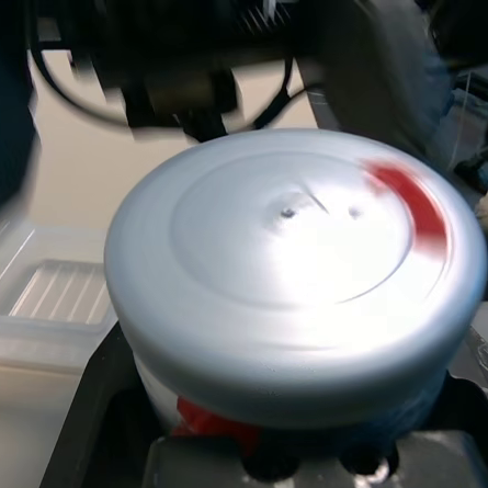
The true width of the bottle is 6.0 centimeters.
